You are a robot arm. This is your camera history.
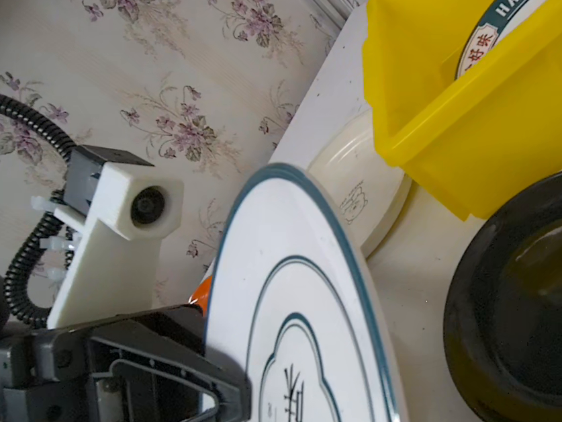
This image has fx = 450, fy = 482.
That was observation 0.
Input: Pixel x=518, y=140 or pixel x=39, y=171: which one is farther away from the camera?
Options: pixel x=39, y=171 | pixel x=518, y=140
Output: pixel x=39, y=171
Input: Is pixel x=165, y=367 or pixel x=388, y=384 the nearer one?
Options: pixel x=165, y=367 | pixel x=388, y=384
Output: pixel x=388, y=384
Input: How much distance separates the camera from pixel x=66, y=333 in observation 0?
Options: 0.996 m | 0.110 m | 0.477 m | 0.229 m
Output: 0.229 m
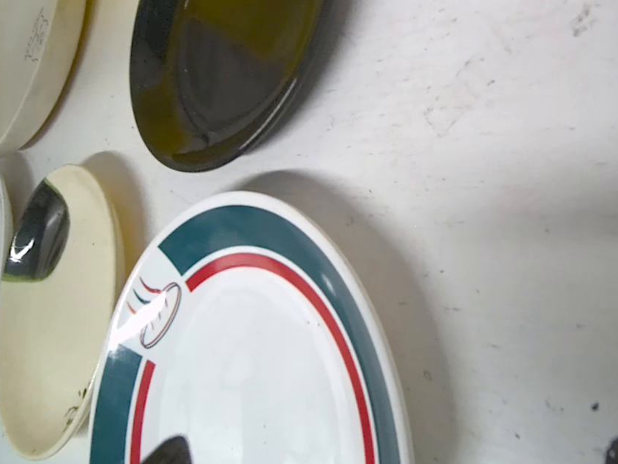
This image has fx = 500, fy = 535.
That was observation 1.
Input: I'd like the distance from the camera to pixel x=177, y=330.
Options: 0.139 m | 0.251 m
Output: 0.251 m
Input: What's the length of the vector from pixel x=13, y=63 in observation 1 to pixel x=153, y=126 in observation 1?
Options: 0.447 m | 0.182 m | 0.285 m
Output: 0.285 m
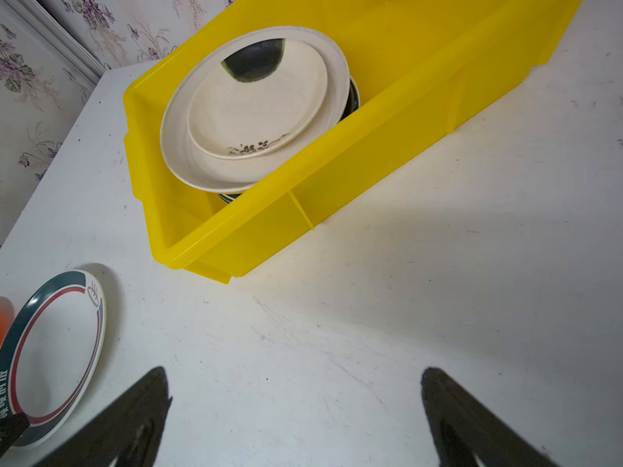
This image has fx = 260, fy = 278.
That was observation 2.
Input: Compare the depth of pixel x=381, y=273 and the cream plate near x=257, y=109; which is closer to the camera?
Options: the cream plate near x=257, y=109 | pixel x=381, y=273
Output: pixel x=381, y=273
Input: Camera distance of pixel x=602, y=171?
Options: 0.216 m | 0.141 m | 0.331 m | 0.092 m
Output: 0.216 m
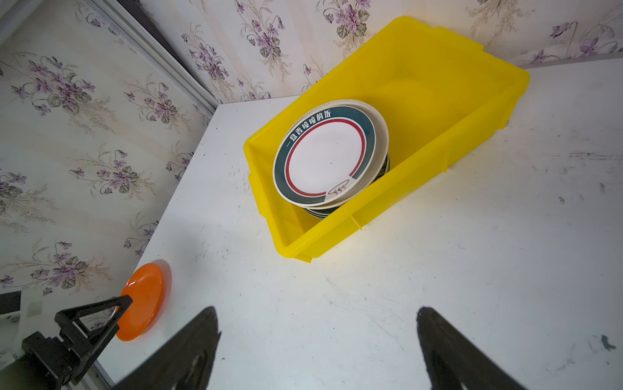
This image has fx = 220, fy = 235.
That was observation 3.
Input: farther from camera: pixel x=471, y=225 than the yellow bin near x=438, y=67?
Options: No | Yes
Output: No
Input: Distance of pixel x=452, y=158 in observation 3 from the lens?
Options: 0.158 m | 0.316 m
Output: 0.316 m
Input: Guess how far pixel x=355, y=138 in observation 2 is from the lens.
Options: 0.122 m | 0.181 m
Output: 0.181 m
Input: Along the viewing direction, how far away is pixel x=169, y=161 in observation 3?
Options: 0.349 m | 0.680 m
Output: 0.680 m
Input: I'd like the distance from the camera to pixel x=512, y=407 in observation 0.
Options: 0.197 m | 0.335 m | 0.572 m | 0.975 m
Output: 0.197 m
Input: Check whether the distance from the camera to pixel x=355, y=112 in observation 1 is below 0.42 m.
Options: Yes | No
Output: Yes
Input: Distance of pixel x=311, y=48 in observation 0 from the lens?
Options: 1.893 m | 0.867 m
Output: 0.867 m
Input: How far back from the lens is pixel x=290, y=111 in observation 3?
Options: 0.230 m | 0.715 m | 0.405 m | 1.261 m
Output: 0.405 m
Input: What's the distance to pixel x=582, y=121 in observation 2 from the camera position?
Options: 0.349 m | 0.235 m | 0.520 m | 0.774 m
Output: 0.235 m
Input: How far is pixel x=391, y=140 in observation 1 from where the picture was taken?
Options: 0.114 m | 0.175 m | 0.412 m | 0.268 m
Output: 0.175 m
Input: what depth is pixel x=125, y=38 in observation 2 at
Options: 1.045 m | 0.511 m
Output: 0.511 m
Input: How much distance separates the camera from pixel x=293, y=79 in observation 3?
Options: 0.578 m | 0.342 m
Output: 0.578 m
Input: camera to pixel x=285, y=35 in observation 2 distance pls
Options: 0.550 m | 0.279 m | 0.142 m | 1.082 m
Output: 0.279 m
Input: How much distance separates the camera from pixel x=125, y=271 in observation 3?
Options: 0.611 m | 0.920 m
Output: 0.611 m
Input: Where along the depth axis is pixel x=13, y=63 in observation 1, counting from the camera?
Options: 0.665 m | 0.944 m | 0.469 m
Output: 0.469 m
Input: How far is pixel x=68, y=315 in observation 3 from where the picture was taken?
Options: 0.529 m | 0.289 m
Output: 0.289 m
